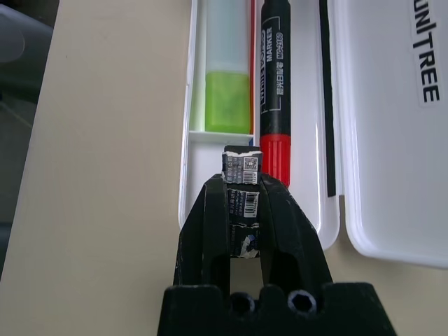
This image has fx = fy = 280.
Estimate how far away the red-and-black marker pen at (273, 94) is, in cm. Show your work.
Physical size ≈ 1.7 cm
Edges: (260, 94), (290, 94)
Apparent size = 290 - 260 = 30 px
Depth = focal length × physical size / apparent size = 280 × 1.7 / 30 = 15.9 cm
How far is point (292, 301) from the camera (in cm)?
6.1
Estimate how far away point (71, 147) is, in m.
0.15
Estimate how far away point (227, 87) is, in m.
0.16
